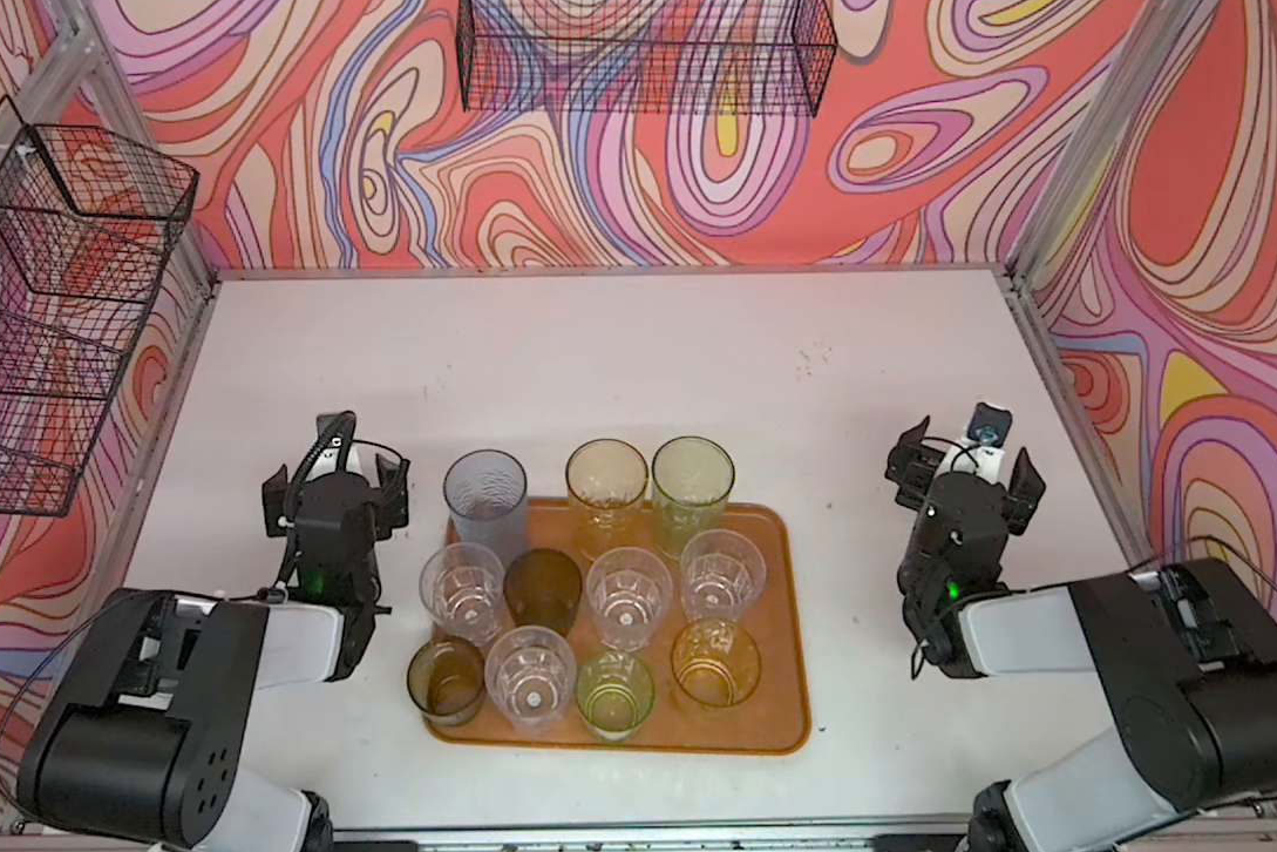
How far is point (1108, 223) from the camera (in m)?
1.086
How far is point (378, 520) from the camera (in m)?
0.866
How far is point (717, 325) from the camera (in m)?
1.240
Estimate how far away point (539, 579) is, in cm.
83.4
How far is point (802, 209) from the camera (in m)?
1.202
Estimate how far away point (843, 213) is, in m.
1.206
